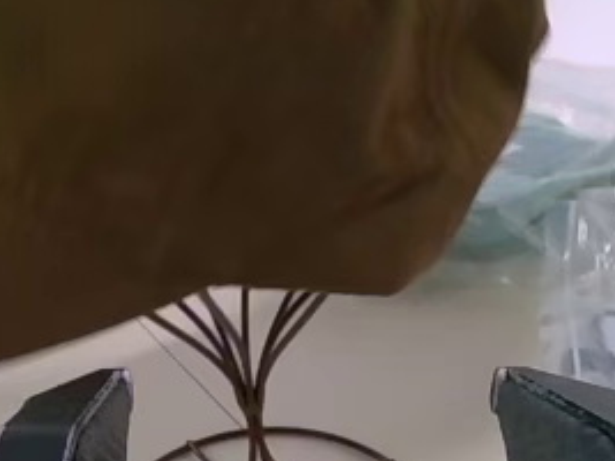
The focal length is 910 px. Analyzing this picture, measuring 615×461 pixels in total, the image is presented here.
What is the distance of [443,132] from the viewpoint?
9.80 inches

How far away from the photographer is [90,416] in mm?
80

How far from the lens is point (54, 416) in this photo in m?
0.079

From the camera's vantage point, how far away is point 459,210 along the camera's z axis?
0.837ft

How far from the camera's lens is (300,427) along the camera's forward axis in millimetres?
489

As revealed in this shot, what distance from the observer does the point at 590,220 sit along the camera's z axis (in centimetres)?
59.9
